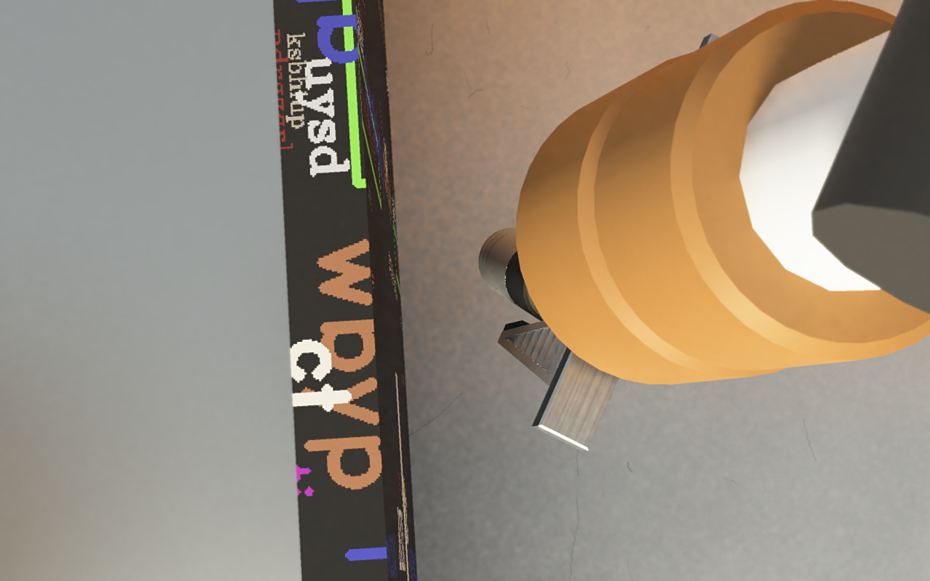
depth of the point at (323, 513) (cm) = 43
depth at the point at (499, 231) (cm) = 56
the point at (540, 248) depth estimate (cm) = 41
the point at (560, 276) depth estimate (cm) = 40
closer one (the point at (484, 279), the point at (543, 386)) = point at (484, 279)
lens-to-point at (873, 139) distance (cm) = 26
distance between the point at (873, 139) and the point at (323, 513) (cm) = 20
